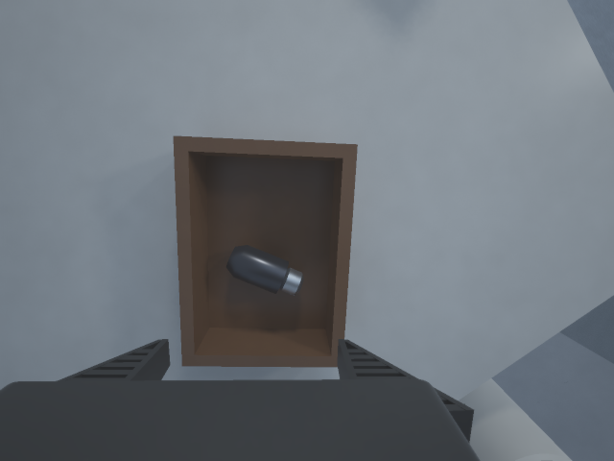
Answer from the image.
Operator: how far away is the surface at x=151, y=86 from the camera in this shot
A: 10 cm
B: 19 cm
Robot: B
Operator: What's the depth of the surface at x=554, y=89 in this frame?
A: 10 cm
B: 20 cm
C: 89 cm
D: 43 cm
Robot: B
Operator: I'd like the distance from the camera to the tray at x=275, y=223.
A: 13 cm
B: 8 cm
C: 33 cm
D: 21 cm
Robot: D
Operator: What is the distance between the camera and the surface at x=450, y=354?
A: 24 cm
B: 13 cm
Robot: A
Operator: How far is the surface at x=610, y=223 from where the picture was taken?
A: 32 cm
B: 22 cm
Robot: B
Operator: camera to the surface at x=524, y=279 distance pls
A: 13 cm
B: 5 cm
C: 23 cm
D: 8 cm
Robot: C
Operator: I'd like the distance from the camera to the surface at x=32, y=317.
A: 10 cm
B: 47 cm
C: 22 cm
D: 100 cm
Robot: C
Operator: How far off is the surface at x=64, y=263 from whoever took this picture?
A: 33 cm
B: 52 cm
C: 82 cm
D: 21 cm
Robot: D
